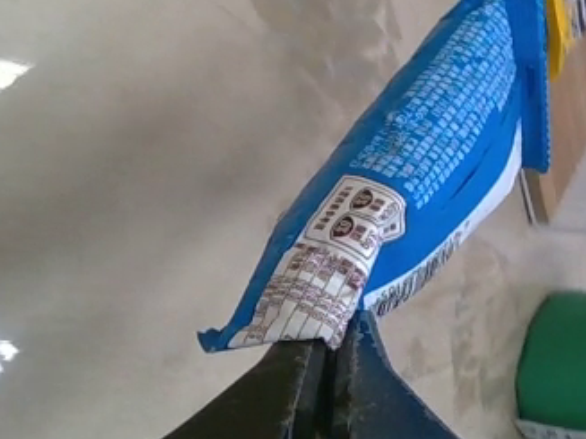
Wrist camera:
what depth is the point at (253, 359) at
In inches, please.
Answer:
10.0
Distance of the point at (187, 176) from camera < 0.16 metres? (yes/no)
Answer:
no
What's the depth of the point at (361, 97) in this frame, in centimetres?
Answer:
29.1
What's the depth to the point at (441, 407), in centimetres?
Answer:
37.2
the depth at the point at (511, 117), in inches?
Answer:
6.8
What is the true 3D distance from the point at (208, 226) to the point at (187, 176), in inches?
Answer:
0.8
